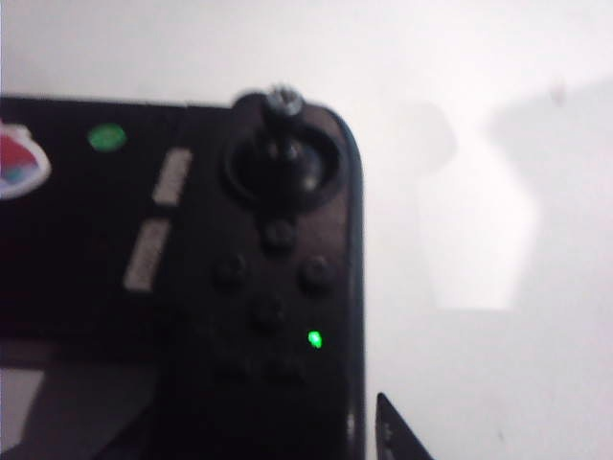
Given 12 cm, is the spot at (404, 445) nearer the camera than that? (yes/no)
Yes.
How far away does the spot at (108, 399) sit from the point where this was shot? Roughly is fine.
12 cm.
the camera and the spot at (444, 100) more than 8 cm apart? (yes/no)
Yes.
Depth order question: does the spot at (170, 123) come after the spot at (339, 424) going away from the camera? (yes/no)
Yes.
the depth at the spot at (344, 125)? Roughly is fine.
12 cm.
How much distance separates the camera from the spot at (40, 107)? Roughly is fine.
14 cm.
